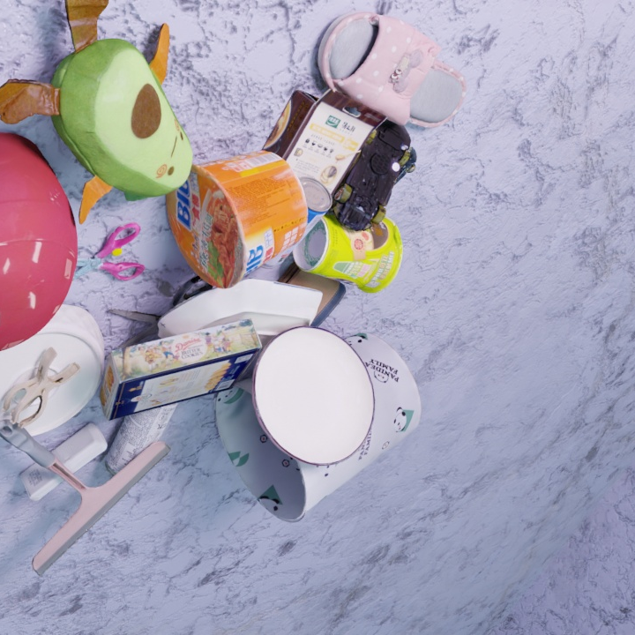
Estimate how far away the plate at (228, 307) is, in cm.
107.5
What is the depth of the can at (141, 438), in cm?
115.9
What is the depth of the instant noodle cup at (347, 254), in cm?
111.9
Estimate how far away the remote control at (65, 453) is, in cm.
111.7
